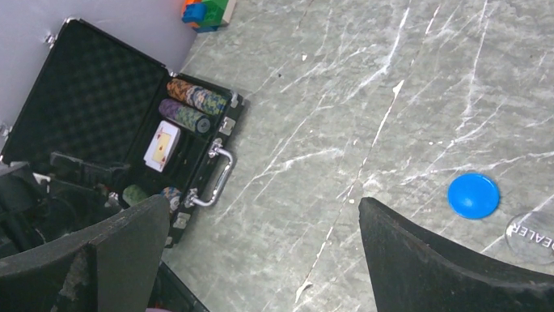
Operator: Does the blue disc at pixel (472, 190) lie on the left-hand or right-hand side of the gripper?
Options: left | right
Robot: right
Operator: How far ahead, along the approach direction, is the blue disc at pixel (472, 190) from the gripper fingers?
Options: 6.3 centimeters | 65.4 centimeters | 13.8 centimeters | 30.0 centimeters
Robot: 13.8 centimeters
